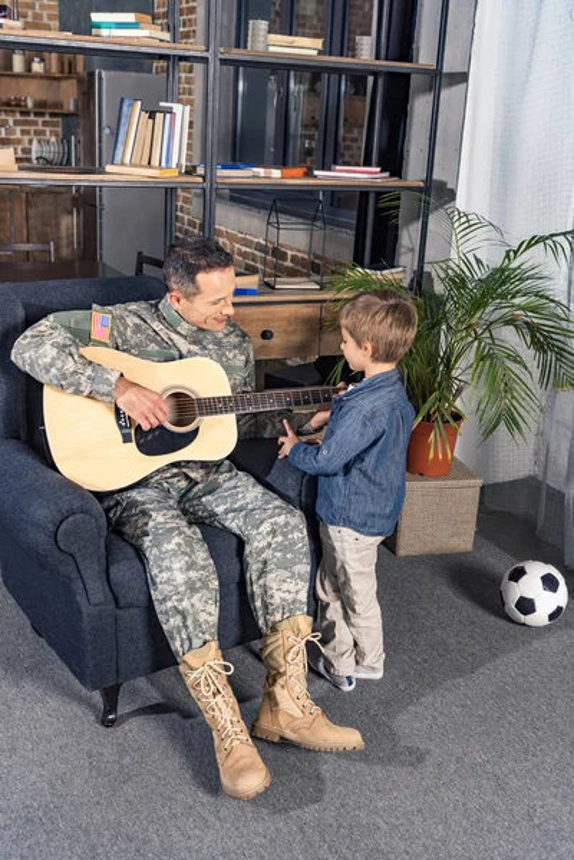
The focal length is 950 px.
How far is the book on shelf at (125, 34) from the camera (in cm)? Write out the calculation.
Edges: (91, 30), (170, 37)
Actual span ≈ 26.2 cm
Span in the image = √((170 - 91)² + (37 - 30)²) = 79 px
Depth = focal length × actual span / span in the image = 950 × 26.2 / 79 = 315.1 cm
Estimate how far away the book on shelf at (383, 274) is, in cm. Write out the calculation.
Edges: (368, 273), (405, 270)
Actual span ≈ 14.4 cm
Span in the image = √((405 - 368)² + (273 - 270)²) = 37 px
Depth = focal length × actual span / span in the image = 950 × 14.4 / 37 = 369.7 cm
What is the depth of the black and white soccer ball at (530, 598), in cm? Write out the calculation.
Edges: (500, 594), (568, 594)
Actual span ≈ 20.2 cm
Span in the image = 568 - 500 = 68 px
Depth = focal length × actual span / span in the image = 950 × 20.2 / 68 = 282.2 cm
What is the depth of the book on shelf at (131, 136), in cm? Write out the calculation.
Edges: (138, 100), (125, 165)
Actual span ≈ 23.0 cm
Span in the image = √((138 - 125)² + (165 - 100)²) = 66 px
Depth = focal length × actual span / span in the image = 950 × 23.0 / 66 = 331.1 cm
